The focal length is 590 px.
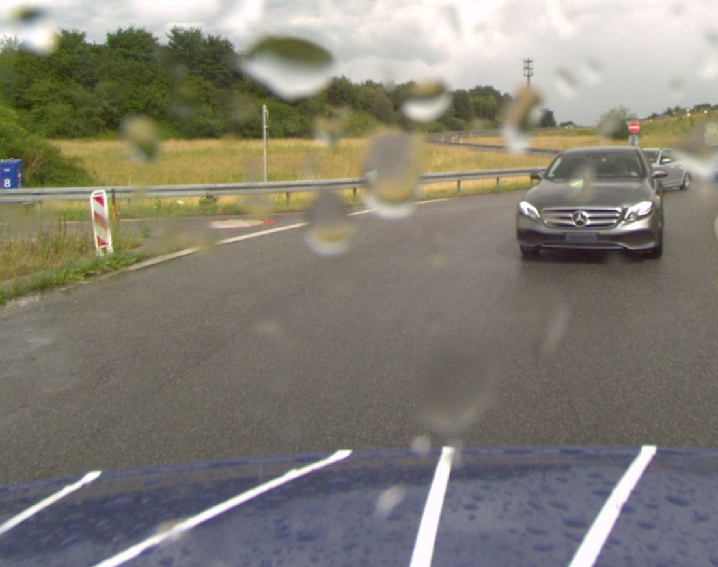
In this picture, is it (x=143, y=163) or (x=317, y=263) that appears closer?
(x=317, y=263)

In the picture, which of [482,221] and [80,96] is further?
[80,96]

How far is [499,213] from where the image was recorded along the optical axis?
552 inches

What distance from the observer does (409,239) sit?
10.6 m

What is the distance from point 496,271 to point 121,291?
17.1 feet

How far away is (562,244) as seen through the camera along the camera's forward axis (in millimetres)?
7249

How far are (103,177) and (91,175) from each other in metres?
3.78

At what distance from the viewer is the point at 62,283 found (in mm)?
8128

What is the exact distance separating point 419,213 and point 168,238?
20.9 ft

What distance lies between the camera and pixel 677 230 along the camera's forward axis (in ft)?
33.1

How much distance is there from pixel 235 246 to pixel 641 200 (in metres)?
6.89

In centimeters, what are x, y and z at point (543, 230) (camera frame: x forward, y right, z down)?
(732, 237, -65)

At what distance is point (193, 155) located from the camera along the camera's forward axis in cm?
4725

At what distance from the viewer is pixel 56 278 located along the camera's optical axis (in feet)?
28.3

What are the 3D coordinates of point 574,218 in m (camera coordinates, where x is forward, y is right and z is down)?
(6.96, 2.66, -0.76)

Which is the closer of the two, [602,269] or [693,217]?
[602,269]

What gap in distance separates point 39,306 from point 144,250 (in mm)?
2617

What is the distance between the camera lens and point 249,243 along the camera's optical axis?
1124 centimetres

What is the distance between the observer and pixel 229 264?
9358 millimetres

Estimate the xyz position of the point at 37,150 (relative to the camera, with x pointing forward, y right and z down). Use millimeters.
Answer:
(31020, -15405, -6699)

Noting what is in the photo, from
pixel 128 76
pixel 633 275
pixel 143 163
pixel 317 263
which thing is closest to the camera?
pixel 633 275

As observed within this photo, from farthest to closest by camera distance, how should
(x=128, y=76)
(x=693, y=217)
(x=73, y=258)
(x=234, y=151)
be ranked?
(x=128, y=76), (x=234, y=151), (x=693, y=217), (x=73, y=258)

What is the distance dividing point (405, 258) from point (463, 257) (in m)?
0.88
